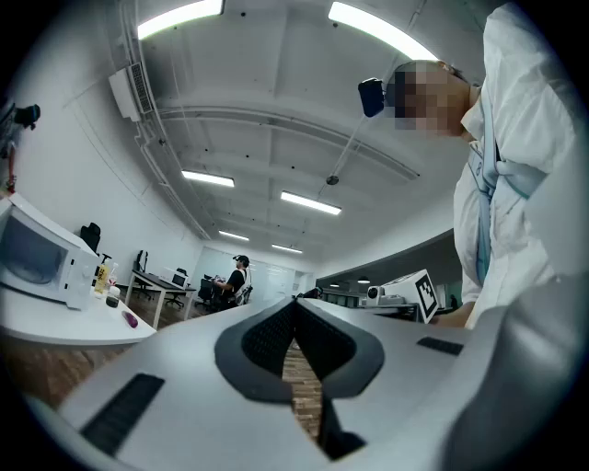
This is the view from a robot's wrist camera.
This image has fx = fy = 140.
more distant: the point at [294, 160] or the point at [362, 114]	The point at [294, 160]
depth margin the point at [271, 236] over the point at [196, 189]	7 ft
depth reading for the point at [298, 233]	19 ft
